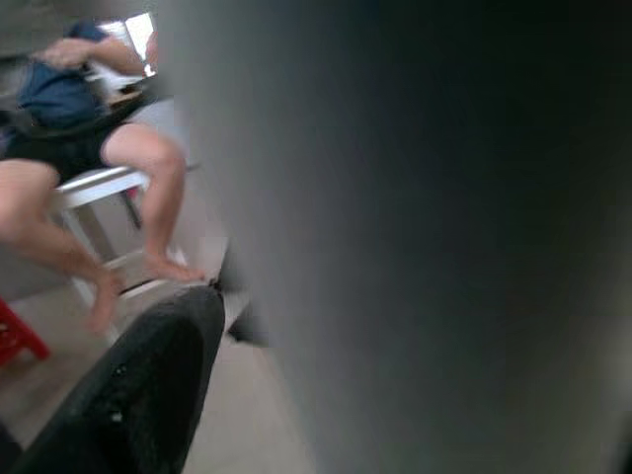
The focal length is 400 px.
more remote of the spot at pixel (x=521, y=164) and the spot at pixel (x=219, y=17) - The spot at pixel (x=219, y=17).
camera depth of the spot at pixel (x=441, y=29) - 6.5 cm.
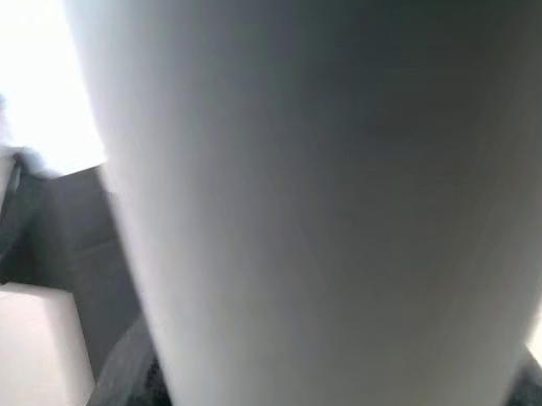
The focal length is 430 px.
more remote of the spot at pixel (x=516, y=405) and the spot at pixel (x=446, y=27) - The spot at pixel (x=516, y=405).
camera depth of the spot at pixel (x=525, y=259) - 5.2 cm.
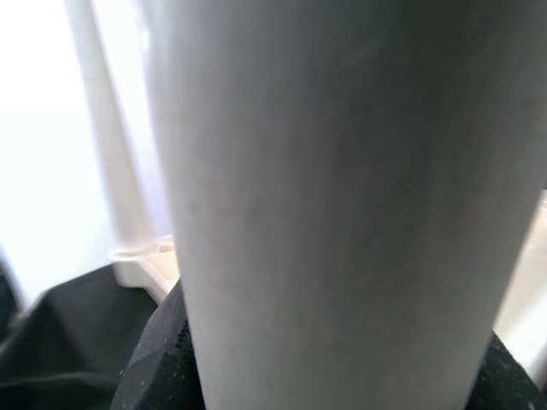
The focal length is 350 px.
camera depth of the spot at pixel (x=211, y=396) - 6.3 cm.
